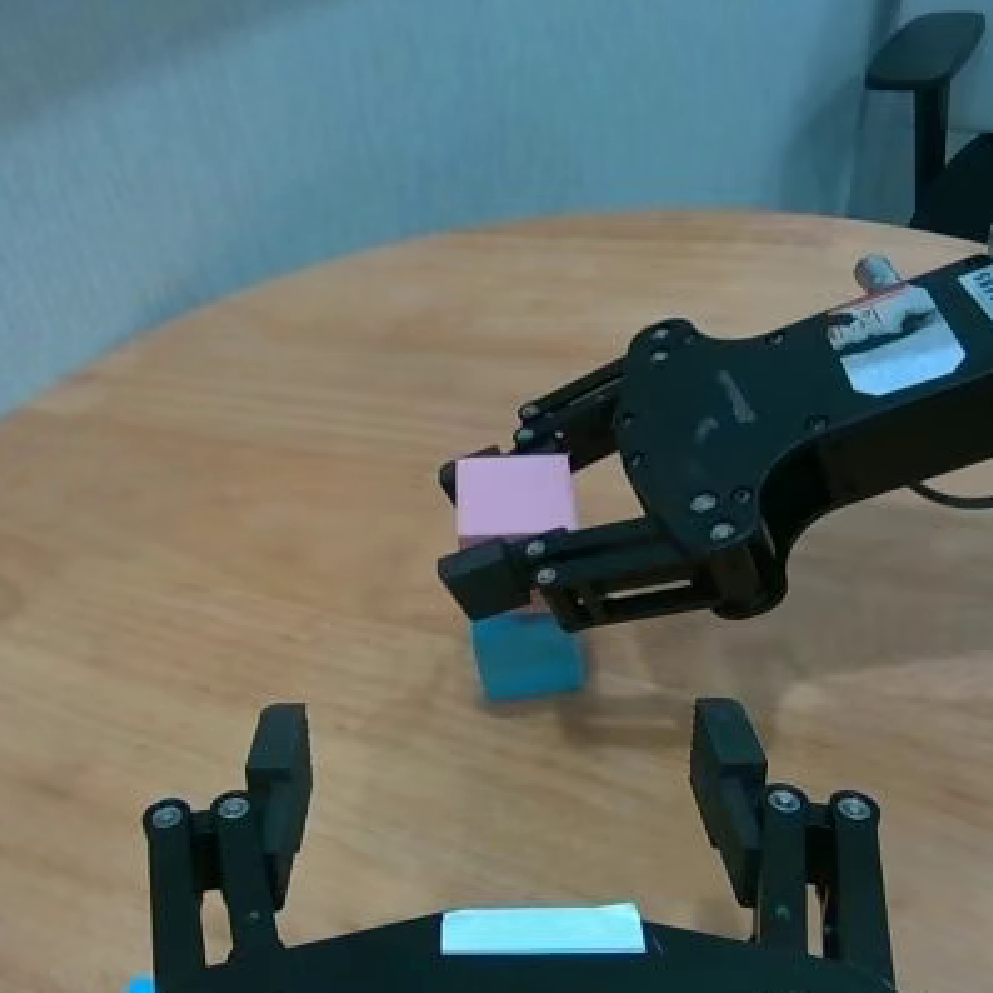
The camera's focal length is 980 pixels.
(1) Which one is closer up, the blank white label strip or the pink block?
Solution: The blank white label strip.
(2) Any idea how wide the pink block is, in millimeters?
Solution: 31 millimeters.
(3) How far is it from the blank white label strip at (544, 934) over to the pink block at (516, 501), in millimeters?
Solution: 152 millimeters.
